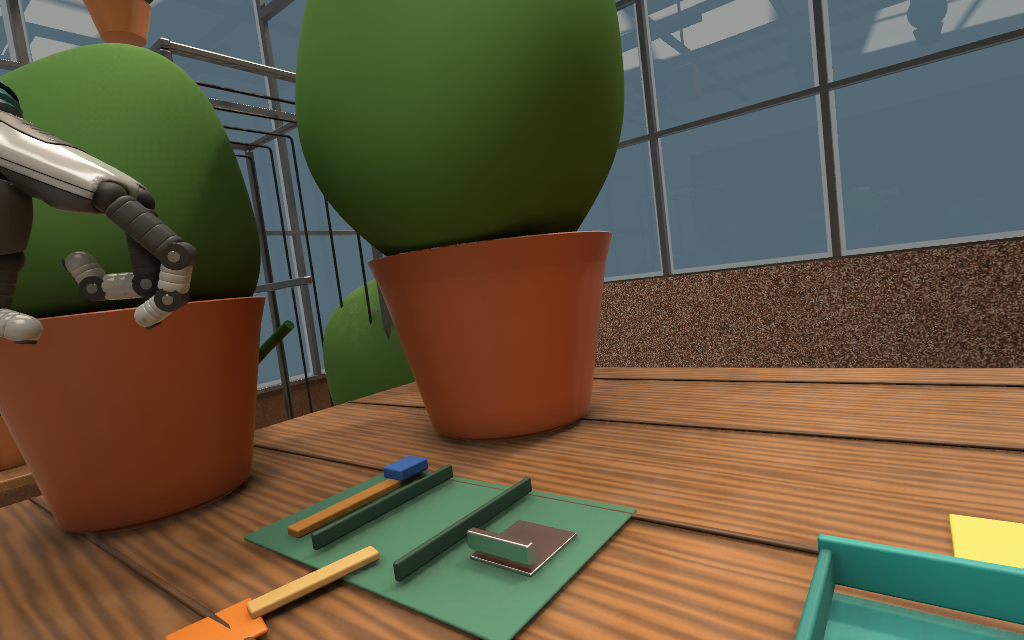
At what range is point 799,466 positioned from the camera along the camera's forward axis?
48.5 cm

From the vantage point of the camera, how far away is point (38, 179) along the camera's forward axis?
28.0cm

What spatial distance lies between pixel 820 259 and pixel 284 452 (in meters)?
3.502

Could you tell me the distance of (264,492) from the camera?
596 millimetres

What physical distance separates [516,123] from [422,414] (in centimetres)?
52.2

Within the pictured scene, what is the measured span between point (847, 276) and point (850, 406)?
3115 millimetres

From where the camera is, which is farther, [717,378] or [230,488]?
[717,378]

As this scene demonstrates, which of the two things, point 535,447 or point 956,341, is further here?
point 956,341

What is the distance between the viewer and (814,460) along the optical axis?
495 millimetres

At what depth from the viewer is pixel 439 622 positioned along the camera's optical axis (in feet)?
1.063

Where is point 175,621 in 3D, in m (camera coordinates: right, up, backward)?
(-0.231, -0.207, -0.361)

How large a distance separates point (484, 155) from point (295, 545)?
398 millimetres

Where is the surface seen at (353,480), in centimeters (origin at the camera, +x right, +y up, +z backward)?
(-18.0, -18.3, -59.8)

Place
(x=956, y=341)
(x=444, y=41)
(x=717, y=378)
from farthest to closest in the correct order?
1. (x=956, y=341)
2. (x=717, y=378)
3. (x=444, y=41)

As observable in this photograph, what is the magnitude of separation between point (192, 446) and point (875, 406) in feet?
2.523

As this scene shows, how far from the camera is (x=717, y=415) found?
0.670 metres

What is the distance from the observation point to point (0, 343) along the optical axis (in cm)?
46.6

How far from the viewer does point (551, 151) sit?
57.0 centimetres

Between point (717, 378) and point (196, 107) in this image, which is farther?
point (717, 378)

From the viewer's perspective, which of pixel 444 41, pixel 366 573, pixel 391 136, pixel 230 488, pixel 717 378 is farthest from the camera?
pixel 717 378

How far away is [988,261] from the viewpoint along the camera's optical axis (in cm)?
285.2

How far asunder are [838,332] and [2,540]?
3.795 m

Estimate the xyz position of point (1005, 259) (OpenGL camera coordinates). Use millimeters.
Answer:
(2637, 323, -2810)
